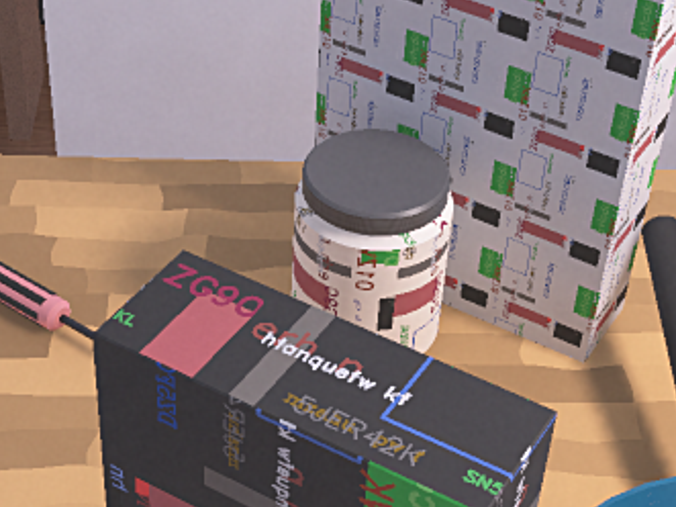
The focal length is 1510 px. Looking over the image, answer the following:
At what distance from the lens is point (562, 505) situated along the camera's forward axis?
0.78 m

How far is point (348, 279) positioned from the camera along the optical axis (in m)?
0.80

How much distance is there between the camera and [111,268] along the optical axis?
2.960 feet

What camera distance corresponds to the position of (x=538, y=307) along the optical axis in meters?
0.85

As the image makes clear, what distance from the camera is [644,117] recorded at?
763mm

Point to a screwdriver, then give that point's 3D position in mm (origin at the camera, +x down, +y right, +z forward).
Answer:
(21,295), at (24, -179, 854)

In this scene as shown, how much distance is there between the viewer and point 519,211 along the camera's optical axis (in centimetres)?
82.3

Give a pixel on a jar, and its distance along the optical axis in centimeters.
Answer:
[374, 234], 78.0 centimeters

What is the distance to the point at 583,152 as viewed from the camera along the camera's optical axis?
0.78 m

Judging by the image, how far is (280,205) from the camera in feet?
3.14
